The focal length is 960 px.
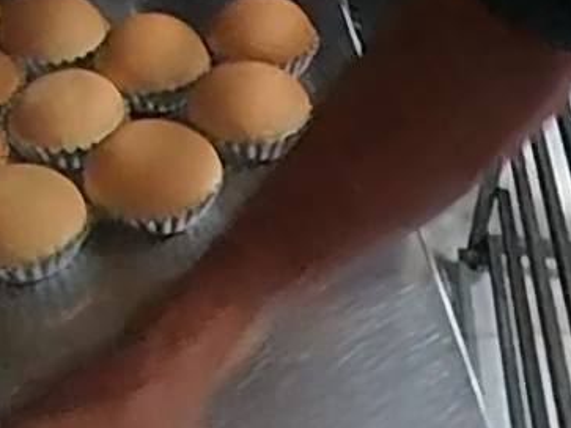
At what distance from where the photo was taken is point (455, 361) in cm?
59.4

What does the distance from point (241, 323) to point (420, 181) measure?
10.1cm

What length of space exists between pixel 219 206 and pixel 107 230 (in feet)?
0.340

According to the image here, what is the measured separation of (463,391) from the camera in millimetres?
578

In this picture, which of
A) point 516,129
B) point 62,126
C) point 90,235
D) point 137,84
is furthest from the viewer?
point 137,84

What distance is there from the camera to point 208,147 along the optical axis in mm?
682

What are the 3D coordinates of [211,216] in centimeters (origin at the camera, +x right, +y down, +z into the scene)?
(-5.4, 0.2, 69.8)

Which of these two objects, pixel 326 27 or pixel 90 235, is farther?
pixel 326 27

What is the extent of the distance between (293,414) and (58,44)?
429mm

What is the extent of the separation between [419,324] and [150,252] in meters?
0.193

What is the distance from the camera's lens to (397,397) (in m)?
0.575

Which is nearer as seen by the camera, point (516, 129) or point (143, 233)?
point (516, 129)

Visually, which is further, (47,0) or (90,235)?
(47,0)

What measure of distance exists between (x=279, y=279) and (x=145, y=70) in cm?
41.8

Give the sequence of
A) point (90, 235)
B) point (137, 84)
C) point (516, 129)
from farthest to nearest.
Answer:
point (137, 84)
point (90, 235)
point (516, 129)

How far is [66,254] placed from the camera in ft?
2.067

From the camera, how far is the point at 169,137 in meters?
0.679

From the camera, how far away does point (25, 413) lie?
1.274ft

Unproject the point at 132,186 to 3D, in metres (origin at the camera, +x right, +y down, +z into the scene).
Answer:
(-0.106, -0.019, 0.662)

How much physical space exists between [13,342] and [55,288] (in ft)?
0.163

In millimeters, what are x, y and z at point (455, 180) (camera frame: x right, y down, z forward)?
(75, -15, 427)

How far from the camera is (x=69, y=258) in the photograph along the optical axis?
635mm

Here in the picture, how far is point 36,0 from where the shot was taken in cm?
79.3
